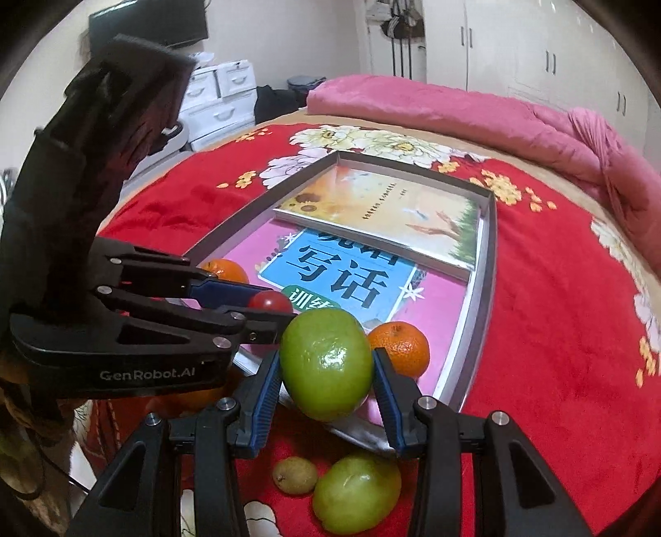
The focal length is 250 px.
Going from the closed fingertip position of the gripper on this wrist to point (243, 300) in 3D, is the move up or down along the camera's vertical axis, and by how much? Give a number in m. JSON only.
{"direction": "up", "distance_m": 0.030}

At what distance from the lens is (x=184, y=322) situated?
86 mm

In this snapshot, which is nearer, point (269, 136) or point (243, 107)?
point (269, 136)

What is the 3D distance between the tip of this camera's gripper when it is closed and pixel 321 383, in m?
0.039

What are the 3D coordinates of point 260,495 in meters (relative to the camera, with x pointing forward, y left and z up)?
(0.105, 0.038, -0.117)

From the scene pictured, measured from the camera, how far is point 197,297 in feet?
0.440

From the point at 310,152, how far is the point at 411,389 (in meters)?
0.400

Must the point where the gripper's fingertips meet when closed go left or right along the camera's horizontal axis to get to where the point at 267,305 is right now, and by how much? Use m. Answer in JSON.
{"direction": "left", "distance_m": 0.037}

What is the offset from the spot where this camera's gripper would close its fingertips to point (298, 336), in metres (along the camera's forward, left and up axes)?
(-0.025, 0.013, 0.017)

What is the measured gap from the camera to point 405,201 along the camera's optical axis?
10.20 inches

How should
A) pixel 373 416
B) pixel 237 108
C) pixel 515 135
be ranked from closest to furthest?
pixel 373 416 → pixel 515 135 → pixel 237 108

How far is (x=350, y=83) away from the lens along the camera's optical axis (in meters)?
0.613

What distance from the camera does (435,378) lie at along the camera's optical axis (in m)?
0.141

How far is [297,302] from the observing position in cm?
18.6

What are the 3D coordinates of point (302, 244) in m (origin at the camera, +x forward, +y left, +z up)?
(0.229, 0.023, 0.041)

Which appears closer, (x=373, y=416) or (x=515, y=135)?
(x=373, y=416)

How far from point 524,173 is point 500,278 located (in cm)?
29.4

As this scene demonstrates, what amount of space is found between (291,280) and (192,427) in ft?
0.481

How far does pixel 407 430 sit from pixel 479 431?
25 mm

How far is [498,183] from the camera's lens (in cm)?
28.7

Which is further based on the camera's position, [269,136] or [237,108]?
[237,108]

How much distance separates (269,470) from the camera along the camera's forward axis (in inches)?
4.52

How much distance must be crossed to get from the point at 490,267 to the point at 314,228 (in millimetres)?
162

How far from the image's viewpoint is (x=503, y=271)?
0.189m

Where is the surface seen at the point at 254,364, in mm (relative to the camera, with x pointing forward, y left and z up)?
(153, 47, -48)

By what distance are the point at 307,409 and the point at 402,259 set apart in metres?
0.155

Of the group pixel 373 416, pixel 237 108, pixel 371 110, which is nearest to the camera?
pixel 373 416
